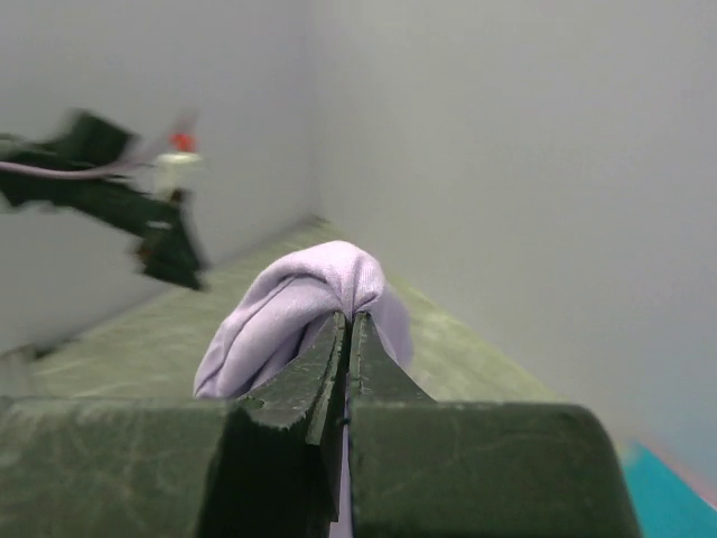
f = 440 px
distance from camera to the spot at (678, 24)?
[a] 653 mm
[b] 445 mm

b

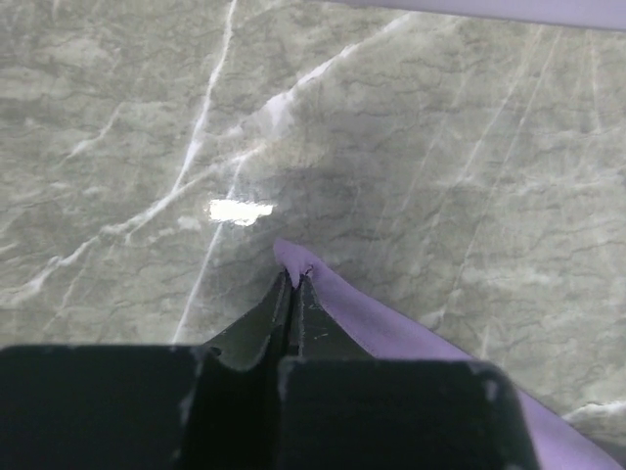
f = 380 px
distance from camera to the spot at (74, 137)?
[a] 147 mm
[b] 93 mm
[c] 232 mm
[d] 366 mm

a

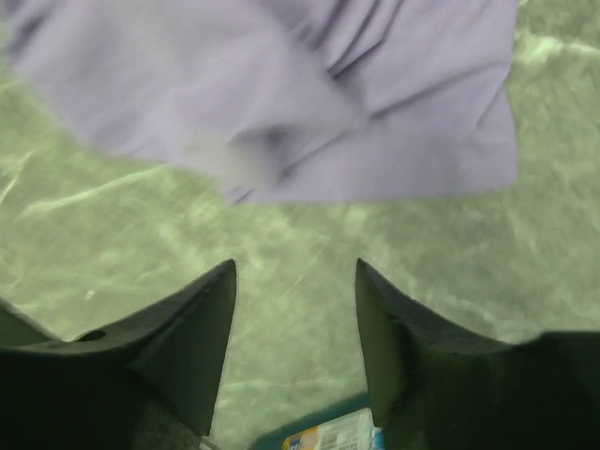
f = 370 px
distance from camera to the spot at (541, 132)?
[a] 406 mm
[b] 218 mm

b

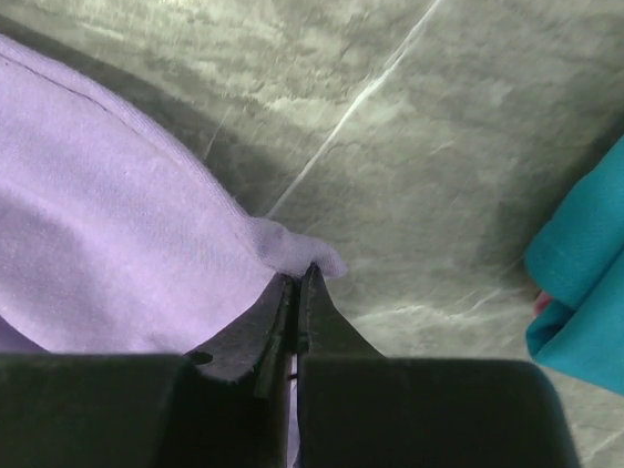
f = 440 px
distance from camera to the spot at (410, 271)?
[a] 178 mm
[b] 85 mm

a

